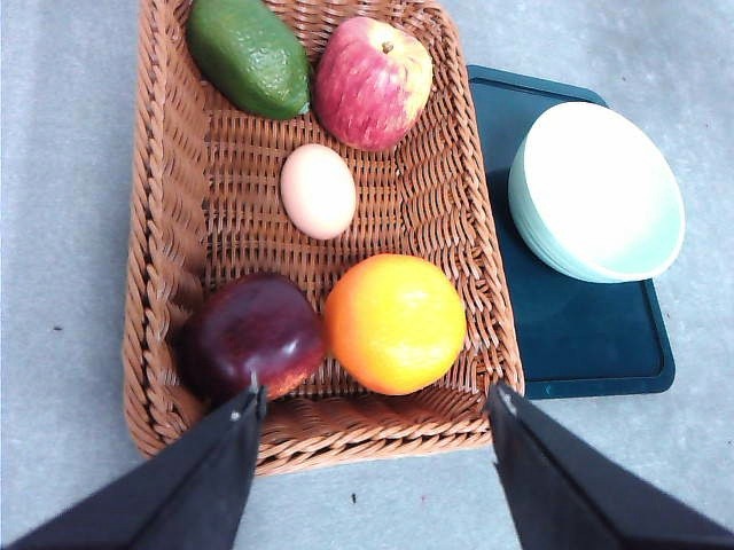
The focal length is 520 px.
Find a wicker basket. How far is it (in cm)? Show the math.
Location: (210, 224)
Edge pixels: (131, 237), (494, 237)
Apparent span = 494 - 131 = 363 px
True span ≈ 19.6 cm
Depth = focal length · true span / apparent span = 520 · 19.6 / 363 = 28.1 cm
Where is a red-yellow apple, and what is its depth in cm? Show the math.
Location: (375, 71)
Edge pixels: (344, 143), (397, 28)
Apparent span = √((397 - 344)² + (143 - 28)²) = 127 px
True span ≈ 7.6 cm
Depth = focal length · true span / apparent span = 520 · 7.6 / 127 = 31.1 cm
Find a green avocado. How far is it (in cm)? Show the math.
Location: (243, 48)
Edge pixels: (195, 59), (306, 59)
Apparent span = 306 - 195 = 111 px
True span ≈ 6.5 cm
Depth = focal length · true span / apparent span = 520 · 6.5 / 111 = 30.5 cm
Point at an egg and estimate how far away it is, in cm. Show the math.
Location: (317, 182)
Edge pixels: (317, 144), (317, 238)
Apparent span = 238 - 144 = 94 px
True span ≈ 5.6 cm
Depth = focal length · true span / apparent span = 520 · 5.6 / 94 = 31.0 cm
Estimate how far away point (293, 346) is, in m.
0.242
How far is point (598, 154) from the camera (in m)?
0.420
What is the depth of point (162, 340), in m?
0.228
